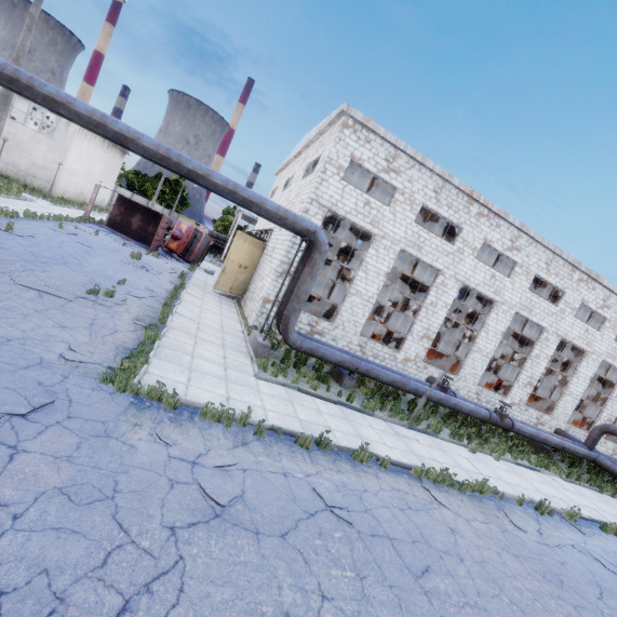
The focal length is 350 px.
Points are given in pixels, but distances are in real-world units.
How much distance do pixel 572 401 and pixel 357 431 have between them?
22.3m

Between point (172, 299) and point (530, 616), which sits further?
point (172, 299)

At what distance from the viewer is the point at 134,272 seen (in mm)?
17621

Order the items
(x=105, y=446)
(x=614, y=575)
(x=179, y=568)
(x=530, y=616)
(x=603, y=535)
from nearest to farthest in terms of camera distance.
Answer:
(x=179, y=568), (x=105, y=446), (x=530, y=616), (x=614, y=575), (x=603, y=535)

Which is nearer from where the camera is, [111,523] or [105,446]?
[111,523]

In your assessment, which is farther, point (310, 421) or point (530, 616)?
point (310, 421)

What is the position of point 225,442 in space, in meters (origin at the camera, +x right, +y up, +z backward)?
(-1.60, -2.58, -6.61)

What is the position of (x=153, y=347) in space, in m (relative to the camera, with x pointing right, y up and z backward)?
(-3.97, -1.00, -8.89)

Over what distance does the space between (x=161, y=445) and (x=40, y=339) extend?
3.90 metres

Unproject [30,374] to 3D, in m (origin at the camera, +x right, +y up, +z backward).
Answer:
(-4.83, -1.15, -6.01)

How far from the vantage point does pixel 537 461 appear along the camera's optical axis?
15.7 metres

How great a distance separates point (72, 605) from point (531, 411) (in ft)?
88.5

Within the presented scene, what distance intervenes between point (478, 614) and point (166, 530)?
4836mm

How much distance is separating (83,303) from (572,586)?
555 inches

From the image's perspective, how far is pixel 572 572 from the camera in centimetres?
771

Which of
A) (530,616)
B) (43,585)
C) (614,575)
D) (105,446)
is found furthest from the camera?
(614,575)

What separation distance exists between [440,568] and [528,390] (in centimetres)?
2118

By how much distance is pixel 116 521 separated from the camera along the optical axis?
4039mm

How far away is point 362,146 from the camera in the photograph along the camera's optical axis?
1674cm

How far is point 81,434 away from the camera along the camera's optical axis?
203 inches

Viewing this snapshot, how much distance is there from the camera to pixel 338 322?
18.3m

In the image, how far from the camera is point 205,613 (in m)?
3.49

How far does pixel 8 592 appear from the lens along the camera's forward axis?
9.70ft
